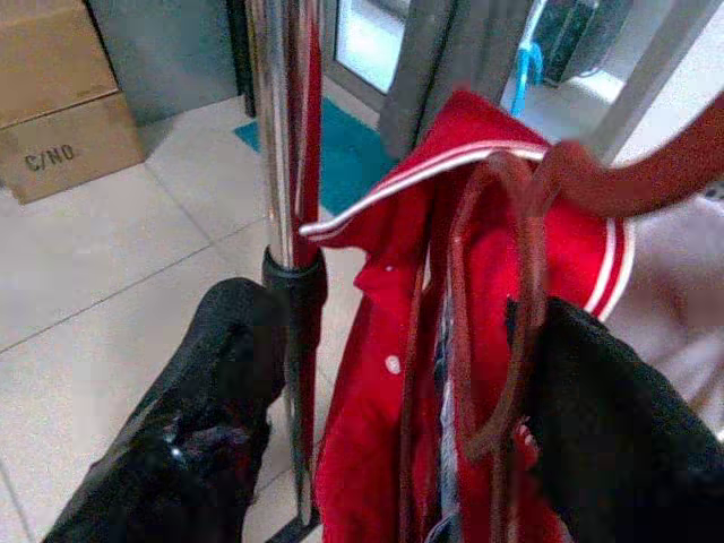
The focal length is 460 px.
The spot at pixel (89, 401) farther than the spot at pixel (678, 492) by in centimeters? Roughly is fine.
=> 80
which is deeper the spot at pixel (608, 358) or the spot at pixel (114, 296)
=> spot at pixel (114, 296)
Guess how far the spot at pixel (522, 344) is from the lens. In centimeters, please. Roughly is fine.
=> 8
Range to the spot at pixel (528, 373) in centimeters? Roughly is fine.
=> 8
